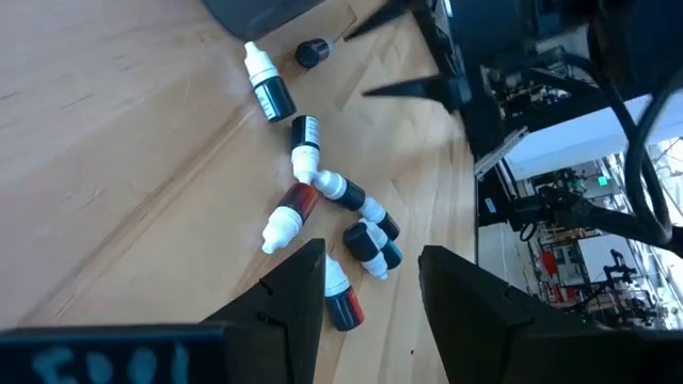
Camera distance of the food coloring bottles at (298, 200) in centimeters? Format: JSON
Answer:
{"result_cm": 19.1}
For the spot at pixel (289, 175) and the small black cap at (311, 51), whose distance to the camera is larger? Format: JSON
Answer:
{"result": "small black cap at (311, 51)"}
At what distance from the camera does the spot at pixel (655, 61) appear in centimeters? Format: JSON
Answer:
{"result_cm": 17.8}
